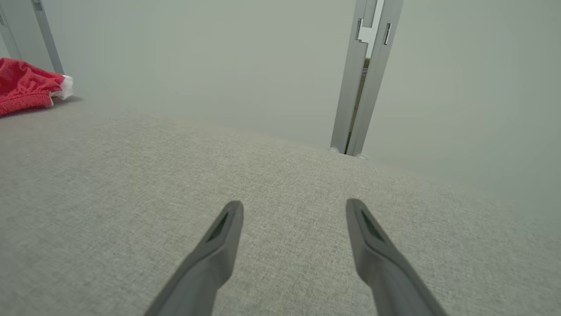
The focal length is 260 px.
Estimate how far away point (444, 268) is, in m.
0.16
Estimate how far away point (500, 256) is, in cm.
17.4
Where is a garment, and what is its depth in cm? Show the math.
Position in the image: (0, 86)
Edges: (8, 58), (13, 113)
Span in pixels = √((13 − 8)² + (113 − 58)²) = 55 px
True span ≈ 7.0 cm
Distance from the camera = focal length × true span / span in pixels = 260 × 7.0 / 55 = 33.1 cm
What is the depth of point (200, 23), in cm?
60.6
